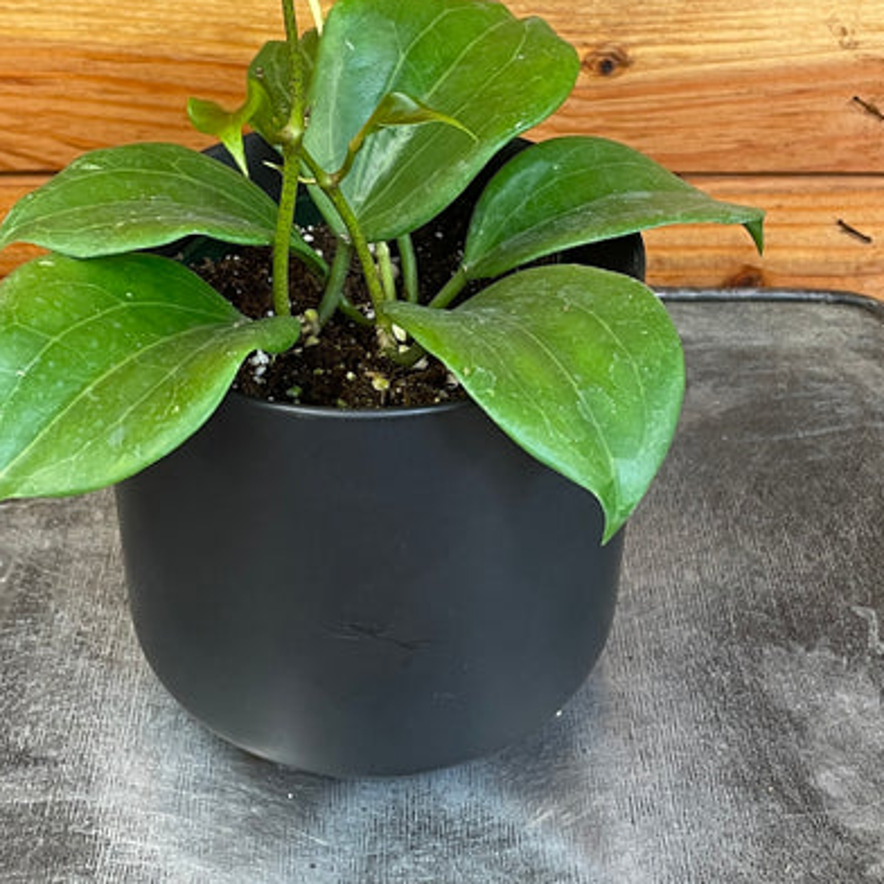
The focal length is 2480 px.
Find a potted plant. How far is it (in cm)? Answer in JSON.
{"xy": [348, 370], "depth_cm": 66.1}
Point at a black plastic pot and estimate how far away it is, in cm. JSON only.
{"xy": [368, 580], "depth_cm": 63.6}
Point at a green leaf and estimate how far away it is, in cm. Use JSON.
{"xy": [98, 370], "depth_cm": 60.9}
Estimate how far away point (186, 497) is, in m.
0.643
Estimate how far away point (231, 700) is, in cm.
67.1
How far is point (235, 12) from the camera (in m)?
0.925
